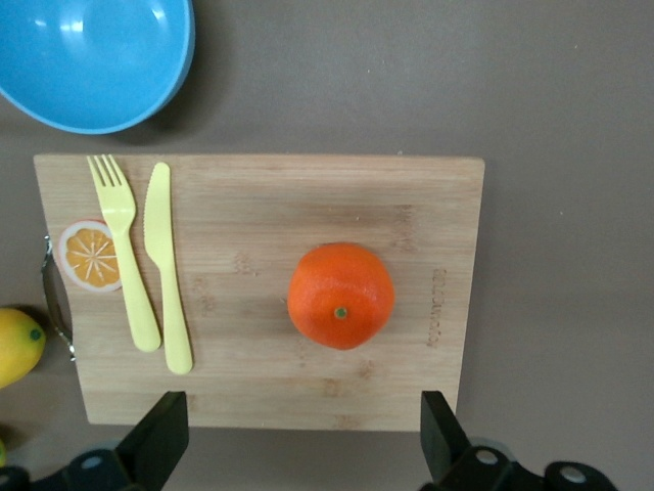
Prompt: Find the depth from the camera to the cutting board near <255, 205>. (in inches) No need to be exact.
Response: 12 inches

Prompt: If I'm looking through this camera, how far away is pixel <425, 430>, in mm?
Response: 142 millimeters

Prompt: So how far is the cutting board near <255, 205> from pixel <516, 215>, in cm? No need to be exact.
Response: 20 centimeters

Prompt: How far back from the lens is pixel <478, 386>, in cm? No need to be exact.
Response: 35 centimeters

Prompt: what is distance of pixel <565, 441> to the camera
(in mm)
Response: 367 millimeters

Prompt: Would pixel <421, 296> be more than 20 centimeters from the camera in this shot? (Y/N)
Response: Y

